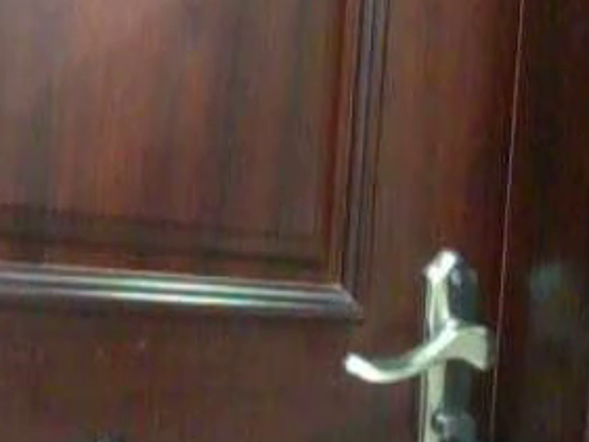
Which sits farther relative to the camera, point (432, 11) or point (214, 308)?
point (432, 11)

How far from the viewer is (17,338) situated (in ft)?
1.393

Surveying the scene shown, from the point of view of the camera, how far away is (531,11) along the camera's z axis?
1.737 ft

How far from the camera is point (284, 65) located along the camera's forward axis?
48.2 cm

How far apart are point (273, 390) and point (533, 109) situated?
0.249 metres

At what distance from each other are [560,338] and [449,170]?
4.75 inches

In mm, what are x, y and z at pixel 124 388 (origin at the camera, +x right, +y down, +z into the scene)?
(-114, 84, 450)

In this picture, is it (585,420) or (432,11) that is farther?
(432,11)

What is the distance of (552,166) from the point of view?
0.502 metres

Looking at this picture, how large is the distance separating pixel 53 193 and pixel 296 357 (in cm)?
18.9

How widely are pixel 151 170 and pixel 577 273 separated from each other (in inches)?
11.59

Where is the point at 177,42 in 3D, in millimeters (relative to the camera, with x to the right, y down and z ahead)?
(-80, -90, 455)

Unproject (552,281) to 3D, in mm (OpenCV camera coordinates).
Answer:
(182, 33, 495)

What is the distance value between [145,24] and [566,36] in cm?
29.7

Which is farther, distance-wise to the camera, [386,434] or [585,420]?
[386,434]

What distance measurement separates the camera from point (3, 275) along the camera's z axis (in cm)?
42.0

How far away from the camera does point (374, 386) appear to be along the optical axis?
513 mm

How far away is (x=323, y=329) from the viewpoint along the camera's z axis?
0.499 metres

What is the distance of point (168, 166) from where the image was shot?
456 millimetres

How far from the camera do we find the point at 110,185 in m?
0.442

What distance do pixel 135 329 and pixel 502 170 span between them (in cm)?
29.5
